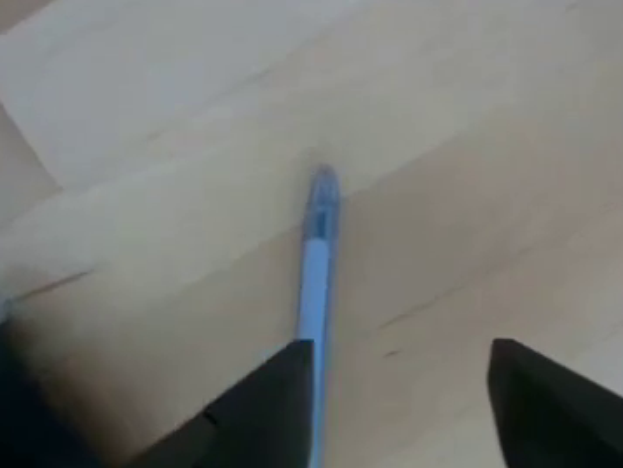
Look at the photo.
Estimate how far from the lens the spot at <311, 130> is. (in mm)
Depth: 188 mm.
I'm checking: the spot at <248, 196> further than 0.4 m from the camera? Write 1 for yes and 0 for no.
0
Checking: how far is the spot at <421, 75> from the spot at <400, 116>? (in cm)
1.4 cm
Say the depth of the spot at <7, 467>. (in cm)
Somewhere near 17.9 cm.
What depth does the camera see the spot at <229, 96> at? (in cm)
The spot at <229, 96> sits about 18.5 cm away.
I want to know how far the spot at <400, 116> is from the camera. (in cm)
I'd estimate 18.8 cm.
